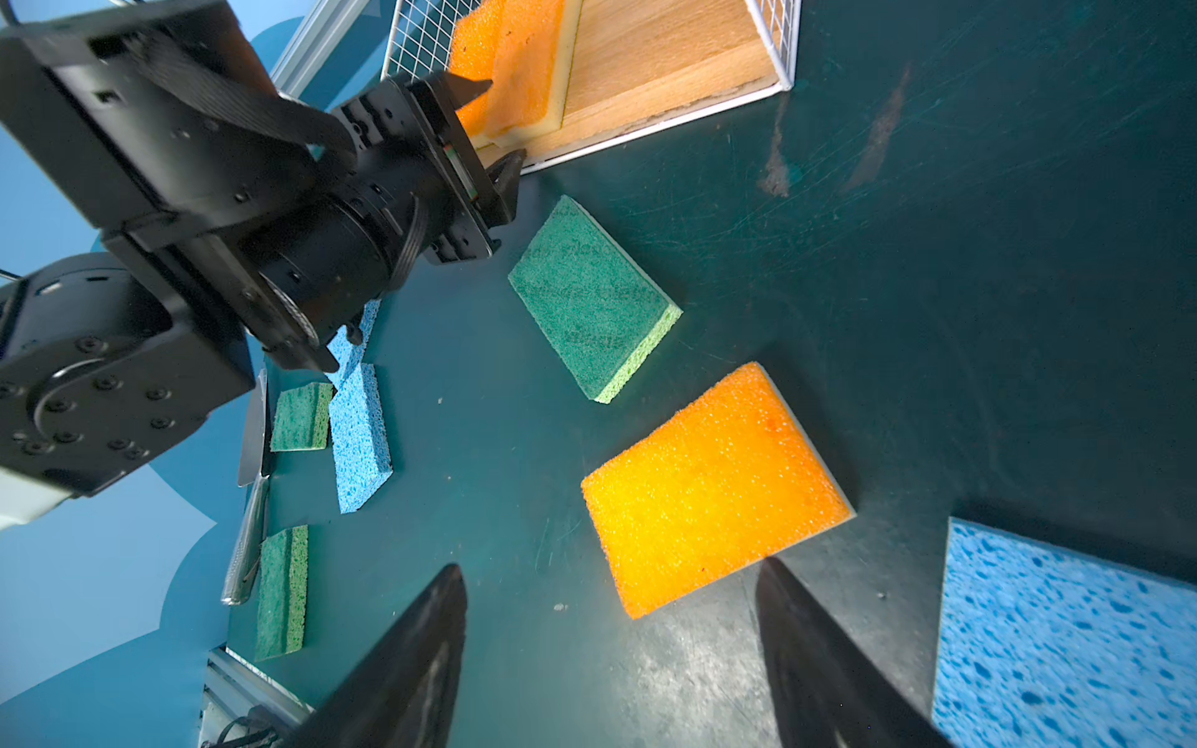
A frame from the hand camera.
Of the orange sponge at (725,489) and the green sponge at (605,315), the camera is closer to the orange sponge.
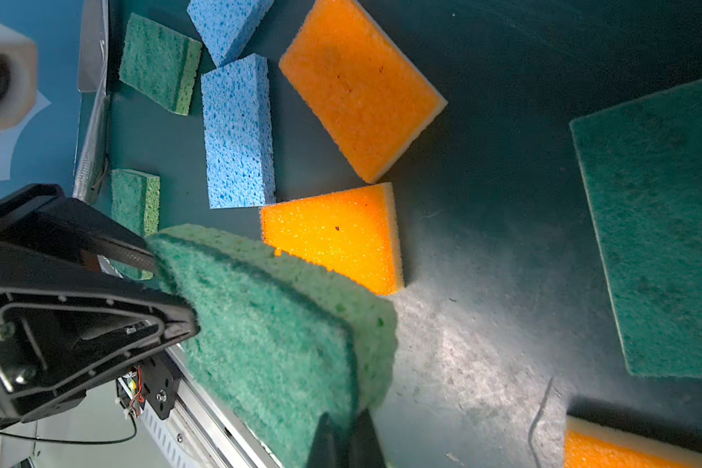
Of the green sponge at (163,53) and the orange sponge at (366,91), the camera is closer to the orange sponge.
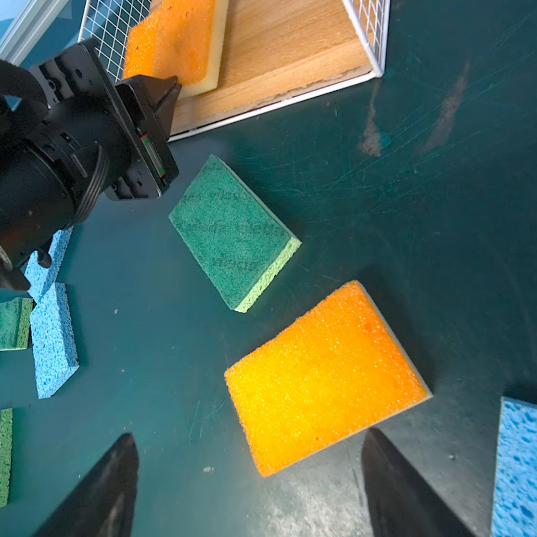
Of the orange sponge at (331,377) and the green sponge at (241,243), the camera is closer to the orange sponge.
